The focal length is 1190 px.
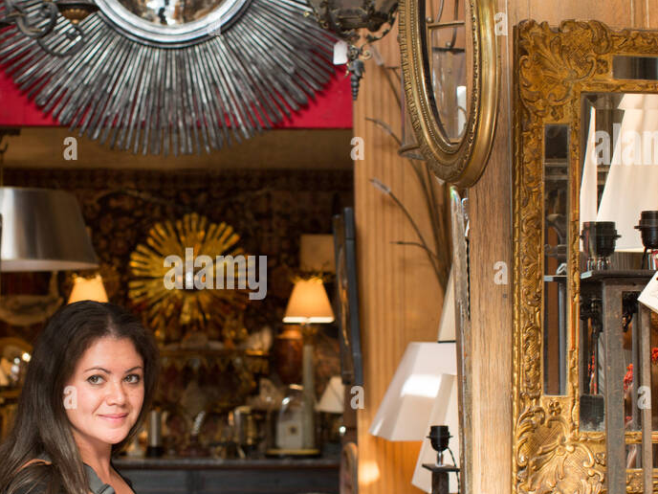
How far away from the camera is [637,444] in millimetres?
2591

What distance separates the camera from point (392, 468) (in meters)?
5.17

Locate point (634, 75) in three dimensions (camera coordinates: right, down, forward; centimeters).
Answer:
(67, -38, 273)

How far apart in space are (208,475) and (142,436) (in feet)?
3.93

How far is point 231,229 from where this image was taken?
8839mm

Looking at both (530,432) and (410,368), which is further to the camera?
(410,368)

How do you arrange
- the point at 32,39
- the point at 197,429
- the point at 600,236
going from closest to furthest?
1. the point at 600,236
2. the point at 32,39
3. the point at 197,429

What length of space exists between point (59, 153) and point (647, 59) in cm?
573

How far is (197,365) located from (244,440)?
119 cm

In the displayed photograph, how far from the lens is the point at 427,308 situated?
208 inches

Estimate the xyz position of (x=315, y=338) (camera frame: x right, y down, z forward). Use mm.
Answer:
(-99, 650, 8451)

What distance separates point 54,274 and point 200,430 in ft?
5.08

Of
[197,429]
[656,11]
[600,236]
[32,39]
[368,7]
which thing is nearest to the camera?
[600,236]

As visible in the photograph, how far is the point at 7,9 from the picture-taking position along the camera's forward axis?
442 cm

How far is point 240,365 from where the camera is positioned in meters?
8.63

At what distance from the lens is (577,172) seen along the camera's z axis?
2.64 m

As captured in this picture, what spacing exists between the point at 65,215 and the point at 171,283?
10.6 ft

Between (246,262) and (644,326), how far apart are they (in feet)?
21.7

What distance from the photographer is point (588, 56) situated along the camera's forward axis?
2682 millimetres

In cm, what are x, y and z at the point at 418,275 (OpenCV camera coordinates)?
(39, 13, 530)

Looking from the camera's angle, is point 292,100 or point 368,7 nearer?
point 368,7

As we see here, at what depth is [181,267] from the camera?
8863 millimetres
